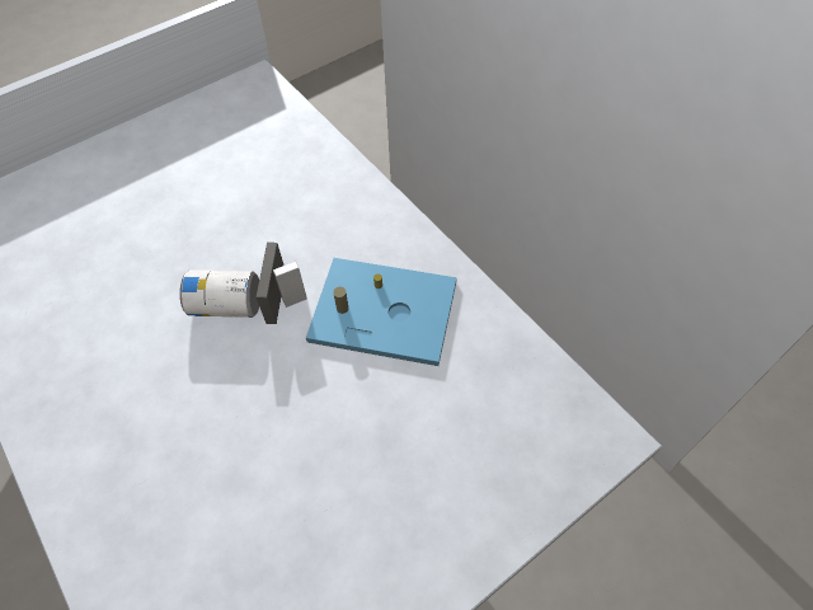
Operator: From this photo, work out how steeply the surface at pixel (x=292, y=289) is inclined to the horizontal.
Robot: 90 degrees
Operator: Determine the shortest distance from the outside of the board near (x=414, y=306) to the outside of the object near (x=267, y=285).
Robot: 6 centimetres
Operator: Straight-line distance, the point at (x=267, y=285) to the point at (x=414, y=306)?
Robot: 23 centimetres
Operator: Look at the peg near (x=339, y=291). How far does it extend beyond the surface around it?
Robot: 5 centimetres
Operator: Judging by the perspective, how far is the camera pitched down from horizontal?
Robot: 57 degrees
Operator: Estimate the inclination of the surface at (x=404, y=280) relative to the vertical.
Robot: 90 degrees
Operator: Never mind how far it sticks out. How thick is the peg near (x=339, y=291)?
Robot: 2 centimetres
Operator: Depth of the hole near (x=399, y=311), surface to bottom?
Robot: 1 centimetre
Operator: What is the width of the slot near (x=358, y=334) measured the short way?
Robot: 2 centimetres
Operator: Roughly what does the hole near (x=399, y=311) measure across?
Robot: 4 centimetres
